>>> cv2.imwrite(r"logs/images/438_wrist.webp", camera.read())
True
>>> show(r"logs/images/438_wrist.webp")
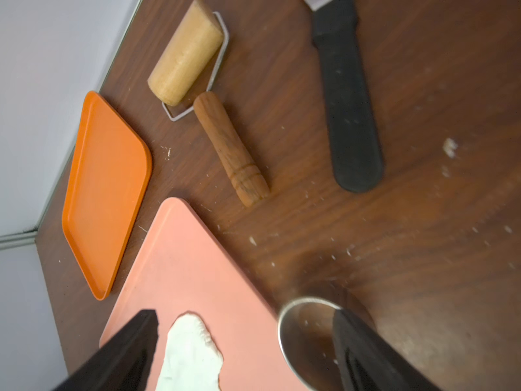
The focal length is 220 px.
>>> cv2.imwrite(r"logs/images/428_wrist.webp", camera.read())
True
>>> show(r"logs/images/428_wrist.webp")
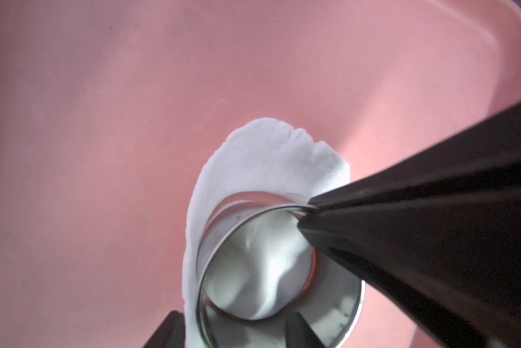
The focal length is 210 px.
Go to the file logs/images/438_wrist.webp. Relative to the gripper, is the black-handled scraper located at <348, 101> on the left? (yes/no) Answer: No
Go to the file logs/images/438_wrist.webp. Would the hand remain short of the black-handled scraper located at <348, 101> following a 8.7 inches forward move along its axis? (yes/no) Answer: No
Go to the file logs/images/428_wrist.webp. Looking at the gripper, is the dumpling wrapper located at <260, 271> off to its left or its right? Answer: Right
